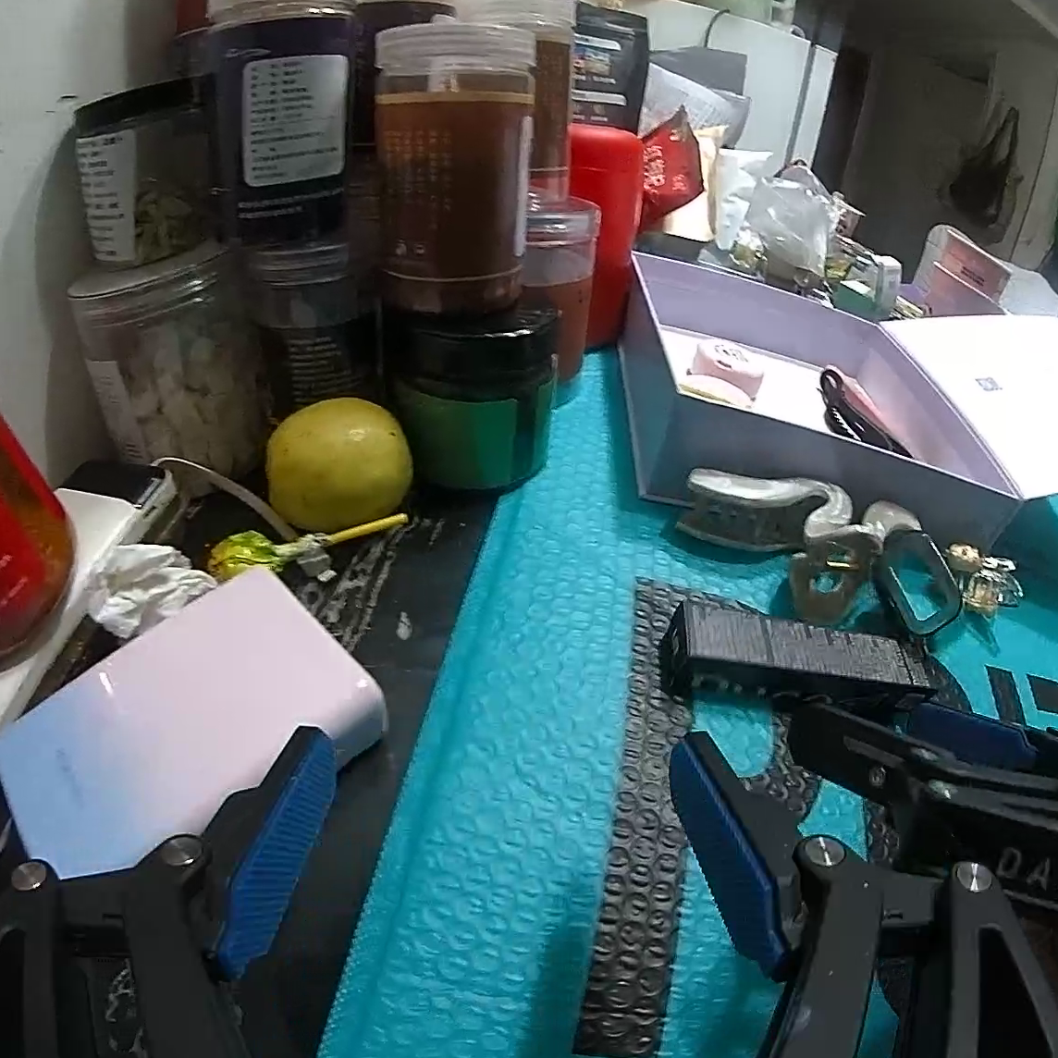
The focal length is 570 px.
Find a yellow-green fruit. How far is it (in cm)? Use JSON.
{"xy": [338, 458], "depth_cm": 19.9}
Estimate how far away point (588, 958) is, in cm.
13.0
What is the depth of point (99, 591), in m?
0.144
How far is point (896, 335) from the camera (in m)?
0.338
